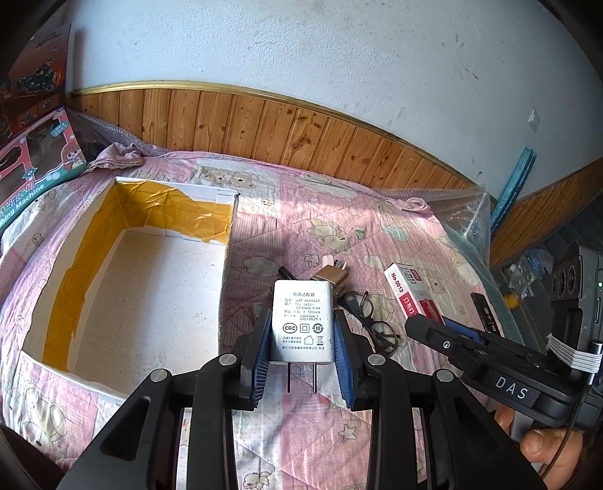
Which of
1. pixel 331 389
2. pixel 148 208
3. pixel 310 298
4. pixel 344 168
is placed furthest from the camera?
pixel 344 168

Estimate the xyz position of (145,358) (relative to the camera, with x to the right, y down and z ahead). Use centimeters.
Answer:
(-20.8, 13.7, 23.6)

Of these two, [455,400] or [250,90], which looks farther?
[250,90]

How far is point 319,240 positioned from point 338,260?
64 mm

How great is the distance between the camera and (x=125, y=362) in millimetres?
219

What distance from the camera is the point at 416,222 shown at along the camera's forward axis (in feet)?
2.49

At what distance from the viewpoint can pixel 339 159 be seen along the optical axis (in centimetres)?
68.1

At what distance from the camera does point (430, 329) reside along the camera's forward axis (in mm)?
138

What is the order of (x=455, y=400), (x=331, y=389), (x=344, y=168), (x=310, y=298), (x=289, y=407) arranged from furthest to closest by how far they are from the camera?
(x=344, y=168) > (x=331, y=389) > (x=289, y=407) > (x=310, y=298) > (x=455, y=400)

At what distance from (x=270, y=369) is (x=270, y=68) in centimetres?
67.1

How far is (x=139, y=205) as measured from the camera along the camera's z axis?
0.32 metres

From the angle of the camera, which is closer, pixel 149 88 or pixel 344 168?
pixel 149 88

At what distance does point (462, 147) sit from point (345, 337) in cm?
93.2

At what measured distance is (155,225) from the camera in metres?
0.36

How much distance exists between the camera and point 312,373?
0.987ft

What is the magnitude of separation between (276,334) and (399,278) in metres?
0.12

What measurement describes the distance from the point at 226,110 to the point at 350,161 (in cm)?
41.1

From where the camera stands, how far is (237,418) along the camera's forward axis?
231 millimetres

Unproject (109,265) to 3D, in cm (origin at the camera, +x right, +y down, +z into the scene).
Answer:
(-33.0, 1.6, 29.7)

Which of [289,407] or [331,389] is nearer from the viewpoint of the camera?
[289,407]

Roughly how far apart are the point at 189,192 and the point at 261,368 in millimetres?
325

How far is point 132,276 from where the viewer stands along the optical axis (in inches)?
12.02

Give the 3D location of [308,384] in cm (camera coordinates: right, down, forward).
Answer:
(1.0, 18.1, 29.0)
